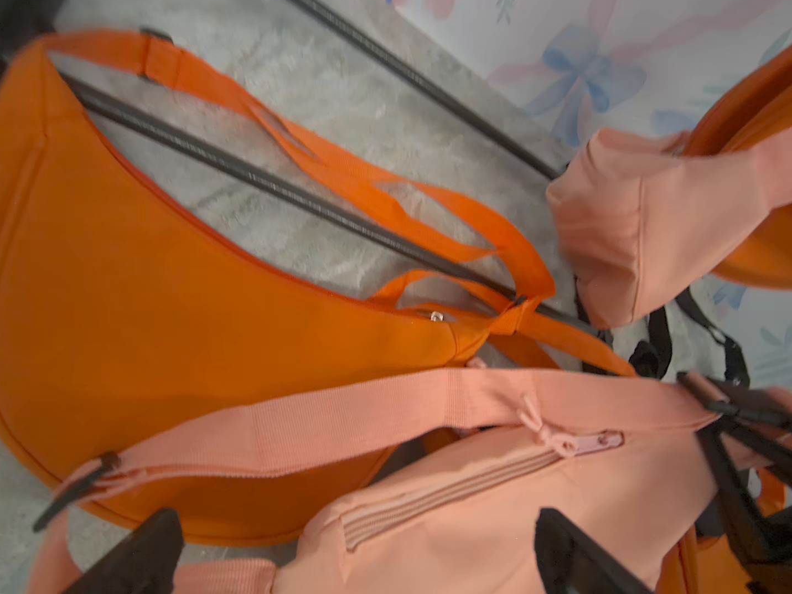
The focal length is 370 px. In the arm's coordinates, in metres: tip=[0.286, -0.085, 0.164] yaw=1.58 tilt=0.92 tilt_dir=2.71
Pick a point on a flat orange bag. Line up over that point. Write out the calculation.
Flat orange bag: pixel (123, 296)
Spot straight below the gripper: (233, 482)
Offset right in the picture ~ -0.071 m
Offset up in the picture ~ 0.090 m
Picture right, in the arm's axes = (cos(yaw), sin(yaw)) = (cos(1.58), sin(1.58)) = (-0.009, 1.000)
Picture up, in the arm's axes = (-sin(yaw), cos(yaw)) = (-1.000, -0.009)
Move = offset right * picture right + offset up * picture up = -0.071 * (-0.009, 1.000) + 0.090 * (-1.000, -0.009) = (-0.089, -0.072) m
New position = tip + move = (0.286, -0.085) + (-0.089, -0.072) = (0.197, -0.157) m
Distance to move = sqrt((-0.089)**2 + (-0.072)**2) = 0.114 m
Lined up to begin with (within 0.02 m)? 0.114 >= 0.02, so no
